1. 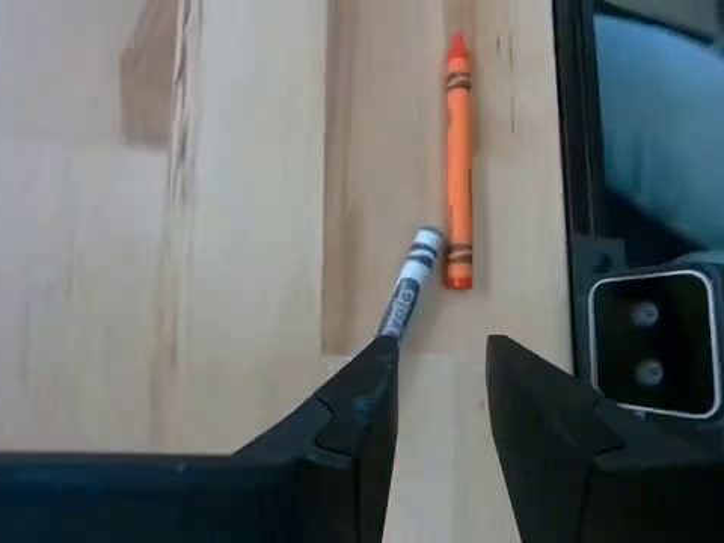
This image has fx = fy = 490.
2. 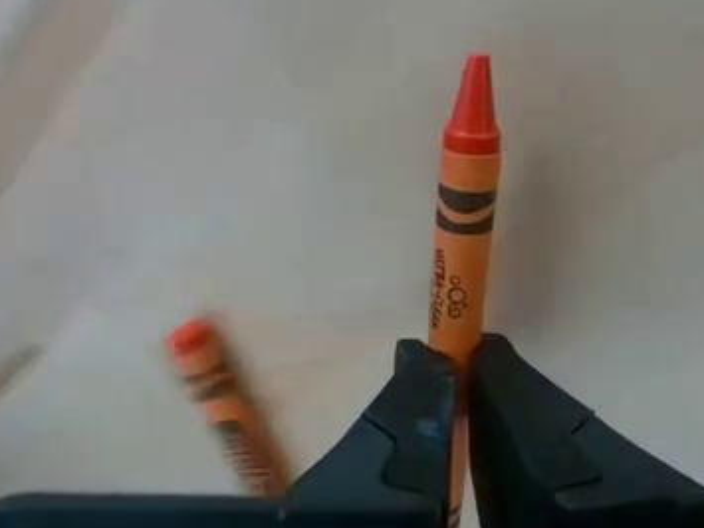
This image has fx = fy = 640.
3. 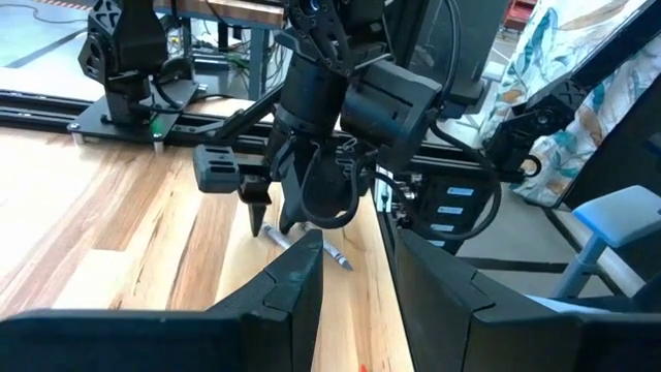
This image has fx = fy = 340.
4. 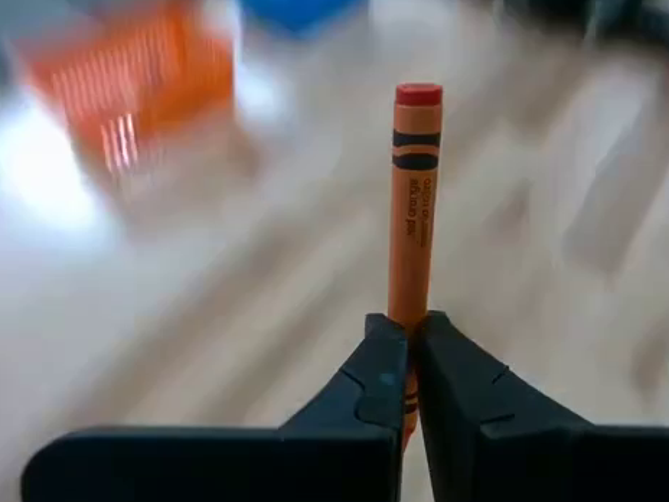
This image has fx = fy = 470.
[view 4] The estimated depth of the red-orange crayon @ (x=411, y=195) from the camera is 9 centimetres.
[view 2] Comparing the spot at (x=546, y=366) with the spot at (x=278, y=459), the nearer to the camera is the spot at (x=546, y=366).
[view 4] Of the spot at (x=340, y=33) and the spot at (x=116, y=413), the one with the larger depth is the spot at (x=340, y=33).
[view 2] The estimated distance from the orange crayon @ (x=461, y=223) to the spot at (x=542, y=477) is 4 centimetres.
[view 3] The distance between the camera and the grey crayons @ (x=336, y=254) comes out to 38 centimetres.
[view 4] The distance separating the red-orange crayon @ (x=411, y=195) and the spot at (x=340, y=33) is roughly 47 centimetres.
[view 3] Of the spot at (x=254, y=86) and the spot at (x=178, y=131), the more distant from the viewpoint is the spot at (x=254, y=86).
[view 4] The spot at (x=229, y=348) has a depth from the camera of 29 centimetres.
